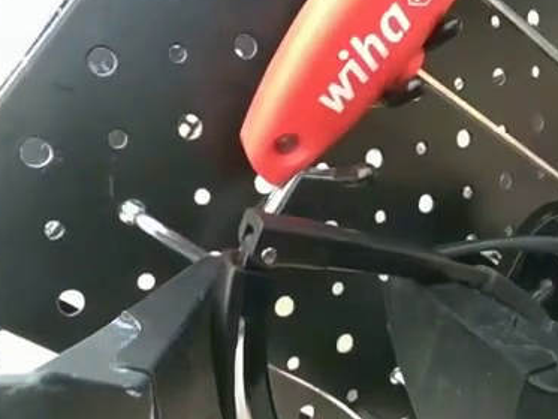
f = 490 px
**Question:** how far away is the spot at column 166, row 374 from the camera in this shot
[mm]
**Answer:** around 63 mm

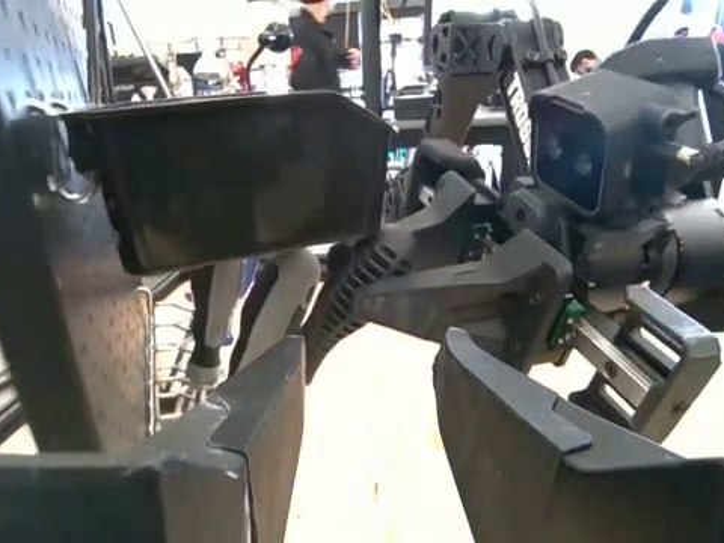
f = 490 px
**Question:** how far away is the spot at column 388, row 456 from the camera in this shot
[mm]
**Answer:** around 411 mm

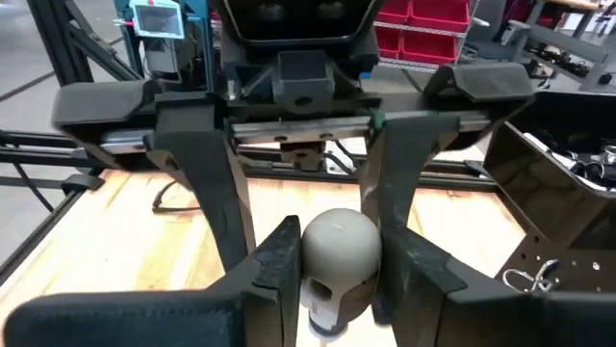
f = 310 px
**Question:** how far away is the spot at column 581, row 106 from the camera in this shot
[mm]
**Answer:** around 213 mm

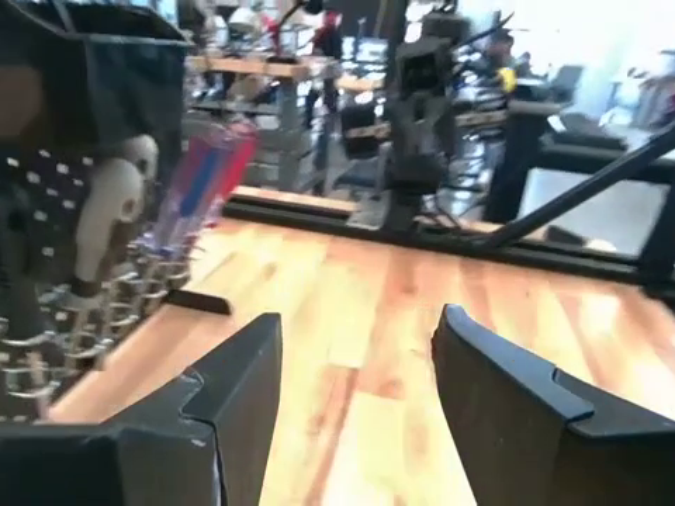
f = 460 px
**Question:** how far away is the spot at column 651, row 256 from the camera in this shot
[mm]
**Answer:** around 668 mm

